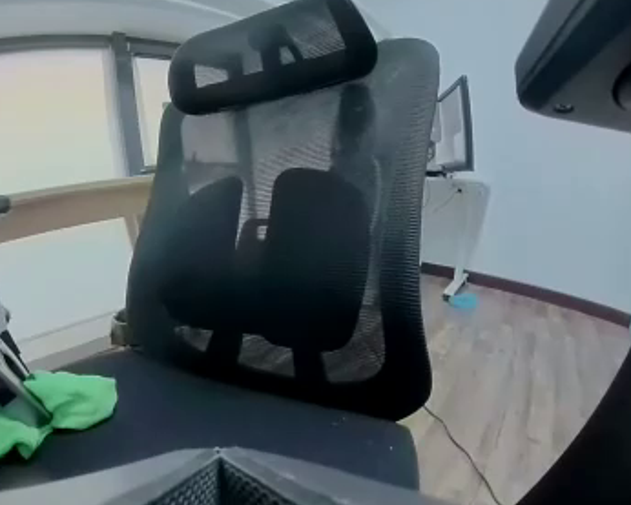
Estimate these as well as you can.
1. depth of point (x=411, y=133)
Point (x=411, y=133) sits 35 cm from the camera.
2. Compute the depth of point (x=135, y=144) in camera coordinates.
The camera depth at point (x=135, y=144) is 137 cm.
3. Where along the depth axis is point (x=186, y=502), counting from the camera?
Point (x=186, y=502) sits 6 cm from the camera.
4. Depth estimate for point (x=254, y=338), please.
The range from the camera to point (x=254, y=338) is 37 cm.
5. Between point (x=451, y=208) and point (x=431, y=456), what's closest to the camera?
Of point (x=451, y=208) and point (x=431, y=456), the camera is closer to point (x=431, y=456).
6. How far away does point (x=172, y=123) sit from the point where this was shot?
Point (x=172, y=123) appears at a camera distance of 47 cm.
